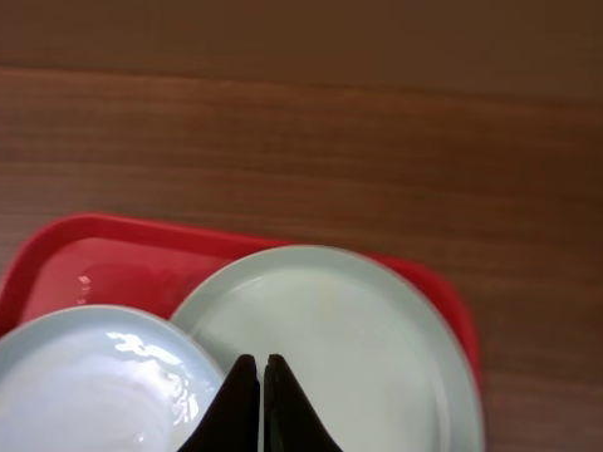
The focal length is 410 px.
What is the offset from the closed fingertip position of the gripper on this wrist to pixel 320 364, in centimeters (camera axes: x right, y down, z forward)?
(2.1, 5.0, 15.5)

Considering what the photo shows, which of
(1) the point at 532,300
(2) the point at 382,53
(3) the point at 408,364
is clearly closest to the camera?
(3) the point at 408,364

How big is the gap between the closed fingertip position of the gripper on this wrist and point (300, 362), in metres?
0.16

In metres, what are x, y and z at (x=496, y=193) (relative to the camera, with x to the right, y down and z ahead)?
(0.146, -0.024, 0.322)

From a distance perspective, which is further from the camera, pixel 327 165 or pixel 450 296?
pixel 327 165

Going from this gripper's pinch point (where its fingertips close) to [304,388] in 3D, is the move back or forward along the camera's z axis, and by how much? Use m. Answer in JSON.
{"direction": "forward", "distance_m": 0.148}

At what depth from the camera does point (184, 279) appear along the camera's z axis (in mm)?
265

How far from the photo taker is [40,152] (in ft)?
0.98

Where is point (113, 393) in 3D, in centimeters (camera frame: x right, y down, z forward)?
(-10.4, 9.3, 21.6)

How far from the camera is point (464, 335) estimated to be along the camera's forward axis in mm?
258

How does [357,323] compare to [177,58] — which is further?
[177,58]

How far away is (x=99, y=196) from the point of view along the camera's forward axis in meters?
0.29

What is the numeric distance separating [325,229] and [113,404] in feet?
0.57

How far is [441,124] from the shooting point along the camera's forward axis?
0.35 m

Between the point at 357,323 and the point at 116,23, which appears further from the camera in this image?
the point at 116,23

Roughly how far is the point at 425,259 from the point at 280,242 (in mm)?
101

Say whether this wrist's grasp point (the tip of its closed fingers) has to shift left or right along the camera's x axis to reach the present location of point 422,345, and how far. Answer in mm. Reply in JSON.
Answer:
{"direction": "right", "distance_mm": 82}

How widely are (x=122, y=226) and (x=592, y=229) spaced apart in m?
0.34

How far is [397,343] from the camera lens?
0.26m

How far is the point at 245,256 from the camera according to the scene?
25.4 centimetres

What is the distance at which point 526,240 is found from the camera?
1.005ft

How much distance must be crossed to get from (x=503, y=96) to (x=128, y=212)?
1.057 ft

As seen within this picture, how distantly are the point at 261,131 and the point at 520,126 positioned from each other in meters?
0.21

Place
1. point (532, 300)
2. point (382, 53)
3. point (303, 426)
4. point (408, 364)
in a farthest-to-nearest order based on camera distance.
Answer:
1. point (382, 53)
2. point (532, 300)
3. point (408, 364)
4. point (303, 426)

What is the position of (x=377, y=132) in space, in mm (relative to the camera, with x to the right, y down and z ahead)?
(60, -76, 337)

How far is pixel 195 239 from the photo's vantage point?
10.61 inches

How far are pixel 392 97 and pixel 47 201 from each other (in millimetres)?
289
